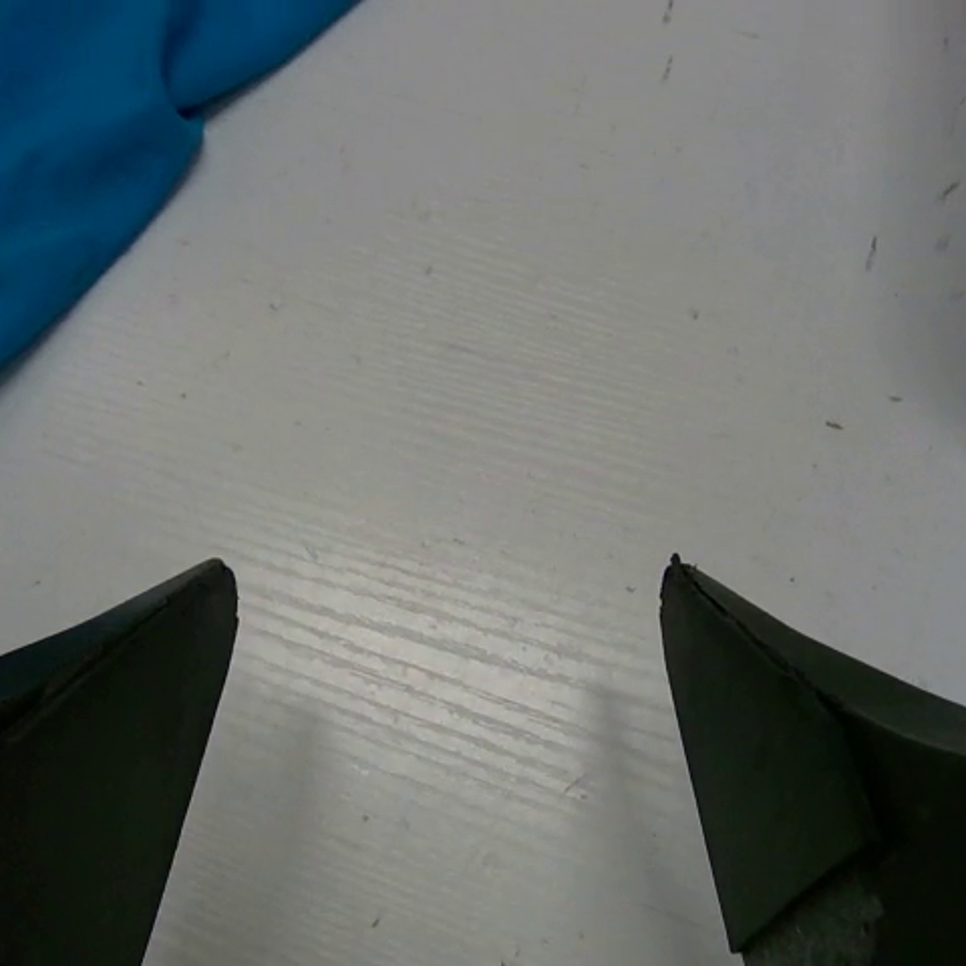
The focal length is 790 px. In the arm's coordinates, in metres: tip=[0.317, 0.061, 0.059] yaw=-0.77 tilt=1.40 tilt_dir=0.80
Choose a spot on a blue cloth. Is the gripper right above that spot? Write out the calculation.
Blue cloth: pixel (17, 135)
Where the gripper would land: (448, 658)
Error right in the image ≈ -0.143 m
Error up in the image ≈ 0.162 m
Image right, in the arm's axes = (cos(yaw), sin(yaw)) = (cos(-0.77), sin(-0.77)) = (0.718, -0.696)
Image up, in the arm's axes = (-sin(yaw), cos(yaw)) = (0.696, 0.718)
Move = error right * image right + error up * image up = -0.143 * (0.718, -0.696) + 0.162 * (0.696, 0.718) = (0.010, 0.216) m
New position = tip + move = (0.317, 0.061) + (0.010, 0.216) = (0.327, 0.277) m
Distance to move = sqrt(0.010^2 + 0.216^2) = 0.216 m
Lined up (within 0.02 m)? 0.216 >= 0.02, so no
